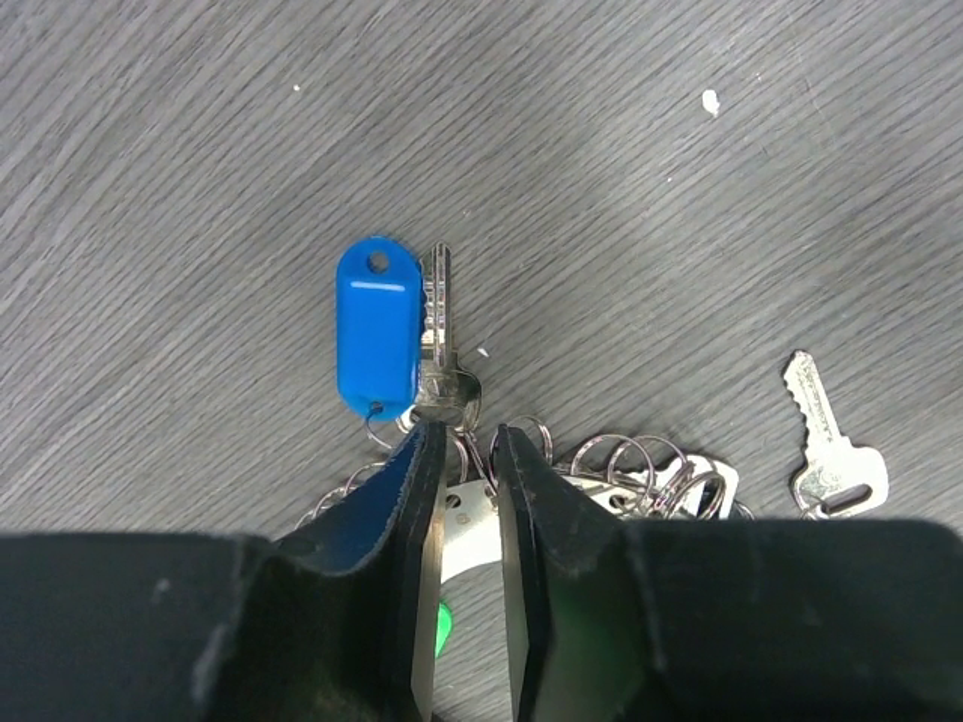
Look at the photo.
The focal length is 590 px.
Scrolling through this picture from its lower end, which of the blue-tagged key at x=379, y=277 or the bare key at x=844, y=482 do you come across first?

The bare key

Starting from the middle of the photo, should the arm slide left or right to touch the bare key at x=844, y=482?

Right

Would a coin placed midway between the bare key at x=844, y=482 and the blue-tagged key at x=379, y=277 be on the right of the blue-tagged key at x=379, y=277 in the photo?

Yes

Scrolling through this picture from its lower end, which of the blue-tagged key at x=379, y=277 or the bare key at x=844, y=482 do you come across first?

The bare key

